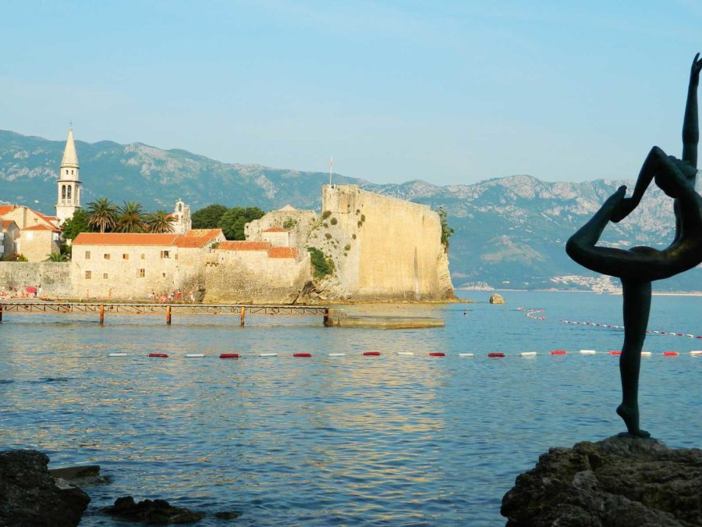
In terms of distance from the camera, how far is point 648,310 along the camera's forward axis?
9.04 m

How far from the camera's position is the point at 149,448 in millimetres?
13675

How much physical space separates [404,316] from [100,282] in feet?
85.1

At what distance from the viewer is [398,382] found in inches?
943

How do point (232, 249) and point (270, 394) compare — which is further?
point (232, 249)

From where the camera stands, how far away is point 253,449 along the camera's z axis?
1374 cm

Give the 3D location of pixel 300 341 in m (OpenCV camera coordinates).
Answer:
(-2.34, 3.63, 40.29)

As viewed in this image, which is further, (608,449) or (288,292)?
(288,292)

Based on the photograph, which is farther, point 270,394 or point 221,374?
point 221,374

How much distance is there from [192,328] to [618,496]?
142ft

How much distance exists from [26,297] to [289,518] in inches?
2681

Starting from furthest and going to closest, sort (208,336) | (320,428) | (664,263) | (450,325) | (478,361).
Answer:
(450,325) → (208,336) → (478,361) → (320,428) → (664,263)

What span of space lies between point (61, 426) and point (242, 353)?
57.4 feet

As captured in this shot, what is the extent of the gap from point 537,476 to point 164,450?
7073 mm

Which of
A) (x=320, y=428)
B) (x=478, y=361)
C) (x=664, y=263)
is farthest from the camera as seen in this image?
(x=478, y=361)

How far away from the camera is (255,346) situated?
36827 mm

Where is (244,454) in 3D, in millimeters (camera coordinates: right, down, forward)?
(-1637, 2938, 13303)

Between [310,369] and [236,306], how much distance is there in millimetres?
31791

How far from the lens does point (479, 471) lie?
12.4 meters

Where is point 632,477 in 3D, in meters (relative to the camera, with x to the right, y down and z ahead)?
(2.49, 1.90, 7.67)

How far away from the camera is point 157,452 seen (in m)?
13.4

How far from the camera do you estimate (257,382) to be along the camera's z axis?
76.4ft

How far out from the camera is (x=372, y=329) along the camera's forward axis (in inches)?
1999
